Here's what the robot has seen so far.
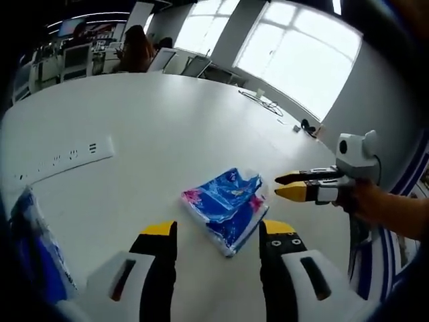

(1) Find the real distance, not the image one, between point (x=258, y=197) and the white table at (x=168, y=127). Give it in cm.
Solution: Straight line: 24.9cm.
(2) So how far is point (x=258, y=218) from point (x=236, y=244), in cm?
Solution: Straight line: 6.8cm.
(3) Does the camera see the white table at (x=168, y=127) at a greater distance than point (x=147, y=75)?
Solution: no
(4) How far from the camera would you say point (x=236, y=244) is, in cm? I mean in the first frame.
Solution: 16.8cm.
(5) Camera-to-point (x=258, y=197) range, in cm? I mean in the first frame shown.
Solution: About 25.3cm from the camera.
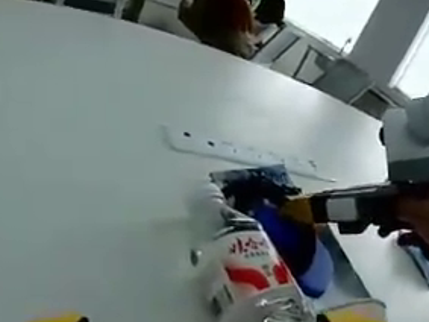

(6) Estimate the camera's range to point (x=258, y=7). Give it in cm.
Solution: The camera is 266.2cm from point (x=258, y=7).
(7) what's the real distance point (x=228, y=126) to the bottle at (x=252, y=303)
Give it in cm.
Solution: It's about 33.8cm.
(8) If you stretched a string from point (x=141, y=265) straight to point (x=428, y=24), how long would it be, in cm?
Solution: It's about 315.2cm.
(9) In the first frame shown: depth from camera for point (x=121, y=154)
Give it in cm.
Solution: Around 20.4cm.
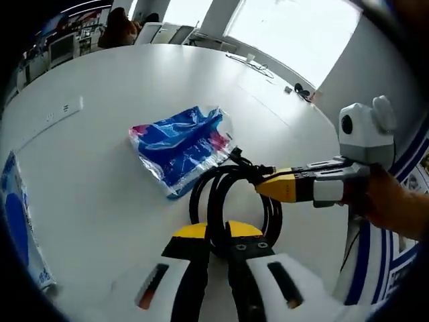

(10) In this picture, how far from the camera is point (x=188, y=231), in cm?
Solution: Roughly 9.1cm.
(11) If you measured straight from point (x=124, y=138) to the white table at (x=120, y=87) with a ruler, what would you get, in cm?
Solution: approx 16.5cm
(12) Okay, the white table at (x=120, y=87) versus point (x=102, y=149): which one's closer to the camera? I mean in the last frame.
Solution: Should be point (x=102, y=149).
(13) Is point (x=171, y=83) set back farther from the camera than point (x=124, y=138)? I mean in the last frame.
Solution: yes
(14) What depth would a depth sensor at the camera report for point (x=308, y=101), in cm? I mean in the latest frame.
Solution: About 101.6cm.
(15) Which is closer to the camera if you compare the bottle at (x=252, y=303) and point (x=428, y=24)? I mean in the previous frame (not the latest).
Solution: The bottle at (x=252, y=303) is nearer the lens.
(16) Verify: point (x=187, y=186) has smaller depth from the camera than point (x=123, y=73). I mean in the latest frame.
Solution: yes
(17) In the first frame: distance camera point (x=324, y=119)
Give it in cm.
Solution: Roughly 145.3cm.
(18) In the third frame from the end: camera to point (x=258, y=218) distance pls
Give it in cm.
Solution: About 21.8cm from the camera.
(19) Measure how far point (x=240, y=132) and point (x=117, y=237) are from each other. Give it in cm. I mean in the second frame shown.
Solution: It's about 30.1cm.
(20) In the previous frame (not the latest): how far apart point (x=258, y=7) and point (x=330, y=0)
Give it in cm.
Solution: That's roughly 142.1cm.
